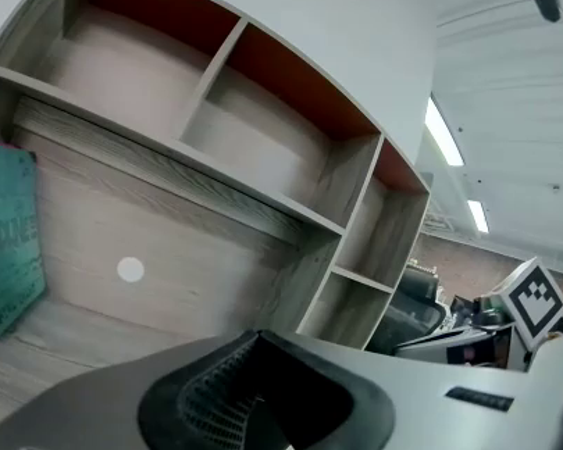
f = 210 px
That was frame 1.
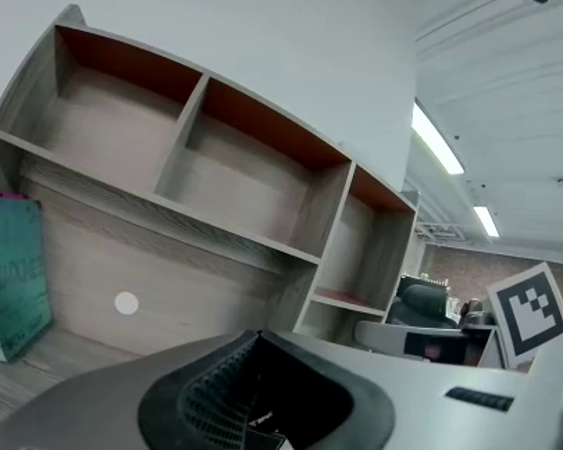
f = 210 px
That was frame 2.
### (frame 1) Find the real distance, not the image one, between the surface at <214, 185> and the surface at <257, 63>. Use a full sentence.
The actual distance between the surface at <214, 185> and the surface at <257, 63> is close to 23.0 centimetres.

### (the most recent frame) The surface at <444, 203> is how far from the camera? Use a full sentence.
The surface at <444, 203> appears at a camera distance of 334.2 centimetres.

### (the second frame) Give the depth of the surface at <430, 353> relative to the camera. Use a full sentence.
Relative to the camera, the surface at <430, 353> sits at a depth of 13.9 centimetres.

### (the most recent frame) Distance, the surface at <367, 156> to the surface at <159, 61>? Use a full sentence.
In the real scene, the surface at <367, 156> and the surface at <159, 61> are separated by 57.5 centimetres, point to point.

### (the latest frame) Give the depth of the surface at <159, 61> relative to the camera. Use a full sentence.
From the lens, the surface at <159, 61> is about 25.4 centimetres away.

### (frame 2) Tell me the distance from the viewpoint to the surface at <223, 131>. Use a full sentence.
The distance between the lens and the surface at <223, 131> is 41.7 centimetres.

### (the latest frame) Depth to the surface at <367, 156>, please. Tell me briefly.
The depth at the surface at <367, 156> is 60.7 centimetres.

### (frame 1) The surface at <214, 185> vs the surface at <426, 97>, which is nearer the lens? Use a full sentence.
In the comparison between the surface at <214, 185> and the surface at <426, 97>, the closer to the camera is the surface at <214, 185>.

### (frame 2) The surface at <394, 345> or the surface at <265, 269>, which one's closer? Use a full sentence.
Of the surface at <265, 269> and the surface at <394, 345>, nearest the camera position is the surface at <394, 345>.

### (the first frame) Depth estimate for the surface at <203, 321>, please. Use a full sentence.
Along the camera's viewing axis, the surface at <203, 321> is 41.1 centimetres out.

